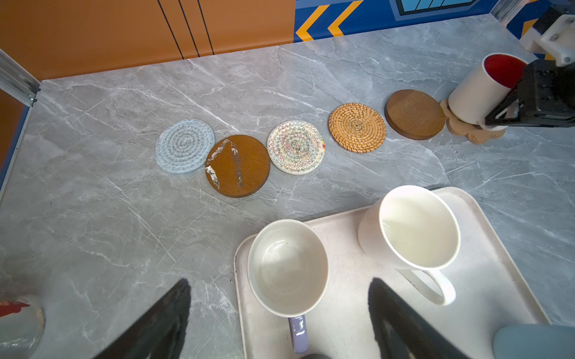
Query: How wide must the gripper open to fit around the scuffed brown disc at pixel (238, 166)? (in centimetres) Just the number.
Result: 10.9
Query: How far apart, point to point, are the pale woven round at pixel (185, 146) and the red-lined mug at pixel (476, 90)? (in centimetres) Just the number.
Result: 51.0
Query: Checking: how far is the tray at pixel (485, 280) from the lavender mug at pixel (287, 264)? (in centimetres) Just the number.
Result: 27.7
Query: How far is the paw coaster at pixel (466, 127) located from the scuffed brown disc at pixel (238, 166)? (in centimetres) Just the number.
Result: 43.2
